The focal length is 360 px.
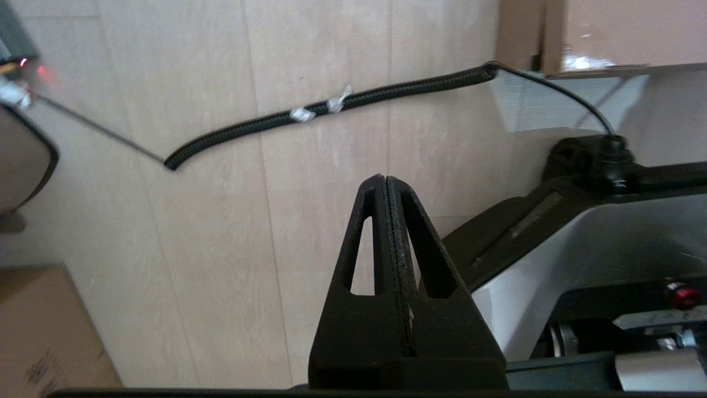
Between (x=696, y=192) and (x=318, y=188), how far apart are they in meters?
0.47

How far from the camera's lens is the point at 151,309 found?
2.348 ft

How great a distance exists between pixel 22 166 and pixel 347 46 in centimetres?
52.7

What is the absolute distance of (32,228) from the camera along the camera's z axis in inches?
25.37

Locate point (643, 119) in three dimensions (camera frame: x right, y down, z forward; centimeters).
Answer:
(46.6, -13.7, 56.7)

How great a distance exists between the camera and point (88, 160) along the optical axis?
595 mm

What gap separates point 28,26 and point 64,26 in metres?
0.05

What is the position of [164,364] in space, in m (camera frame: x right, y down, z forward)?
(-0.411, 0.348, 0.770)

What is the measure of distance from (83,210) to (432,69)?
2.110 feet

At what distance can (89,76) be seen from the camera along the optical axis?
21.06 inches

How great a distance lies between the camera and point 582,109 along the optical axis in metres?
0.56

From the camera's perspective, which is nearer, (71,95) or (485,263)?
(485,263)

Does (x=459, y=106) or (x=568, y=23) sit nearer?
(x=568, y=23)

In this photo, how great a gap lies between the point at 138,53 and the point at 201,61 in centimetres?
9.2

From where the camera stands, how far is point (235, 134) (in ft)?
1.84

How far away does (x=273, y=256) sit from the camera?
666 mm

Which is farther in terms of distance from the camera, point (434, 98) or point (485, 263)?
point (434, 98)

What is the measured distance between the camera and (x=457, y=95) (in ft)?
1.81

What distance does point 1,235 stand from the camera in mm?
648

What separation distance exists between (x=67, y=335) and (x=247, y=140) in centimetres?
52.3

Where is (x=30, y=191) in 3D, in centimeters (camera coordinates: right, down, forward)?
(-52.4, -2.1, 57.4)
